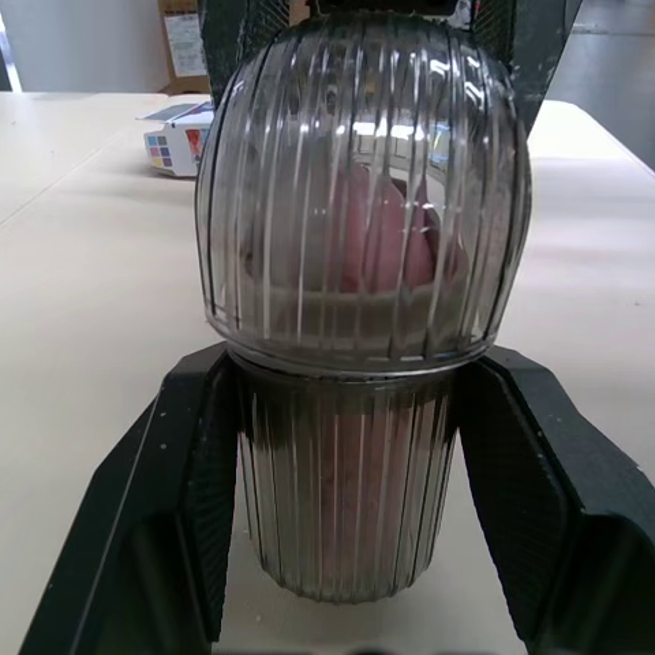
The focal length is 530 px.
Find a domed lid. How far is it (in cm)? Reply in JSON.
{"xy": [362, 198], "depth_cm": 6.7}
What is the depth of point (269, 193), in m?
0.070
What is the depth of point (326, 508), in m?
0.091
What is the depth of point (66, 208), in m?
0.332
